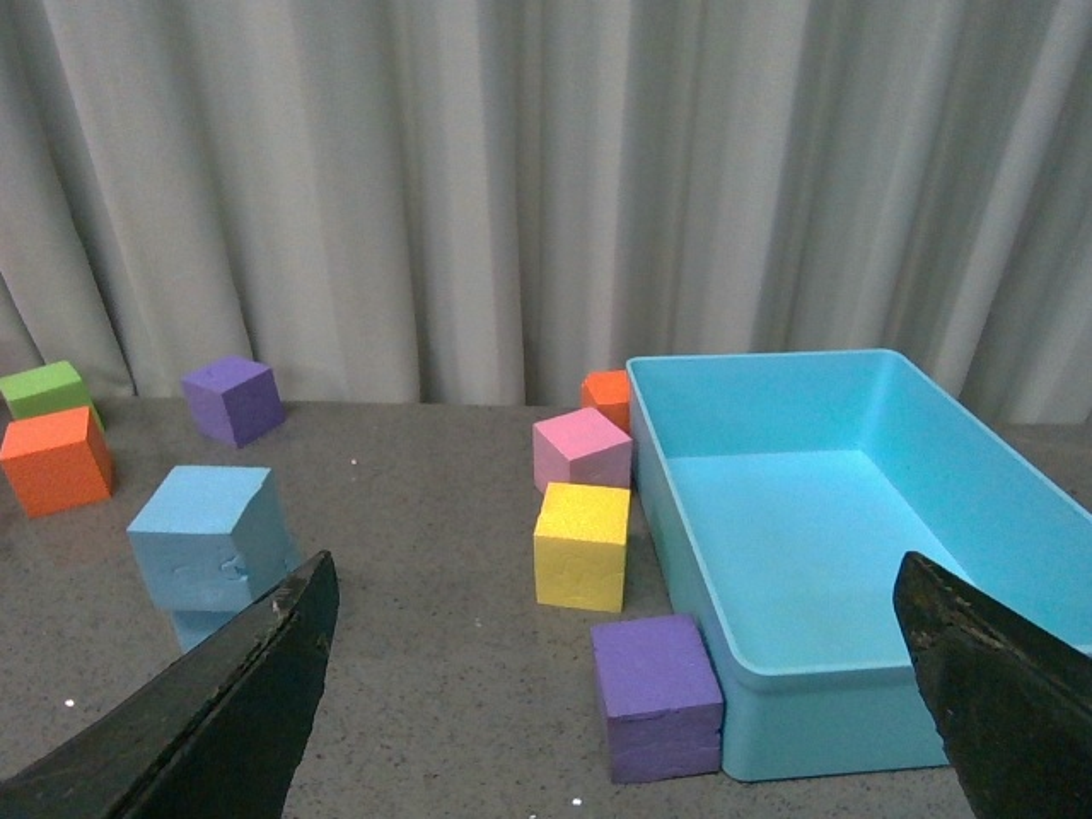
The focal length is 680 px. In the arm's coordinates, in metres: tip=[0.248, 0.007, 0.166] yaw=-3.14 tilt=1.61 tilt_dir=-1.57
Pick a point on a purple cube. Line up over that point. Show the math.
Purple cube: at (661, 703)
Where the gripper would land: below the picture
Error right in the picture ~ 0.041 m
Error up in the picture ~ 0.153 m
Picture right, in the arm's axes = (cos(yaw), sin(yaw)) = (cos(-3.14), sin(-3.14)) = (-1.000, -0.002)
Picture up, in the arm's axes = (-sin(yaw), cos(yaw)) = (0.002, -1.000)
Move = error right * picture right + error up * picture up = 0.041 * (-1.000, -0.002) + 0.153 * (0.002, -1.000) = (-0.041, -0.153) m
Goal = tip + move = (0.248, 0.007) + (-0.041, -0.153) = (0.207, -0.146) m
Length of the move = sqrt((-0.041)**2 + (-0.153)**2) = 0.158 m
Lined up before moving (within 0.02 m)? 0.158 >= 0.02, so no
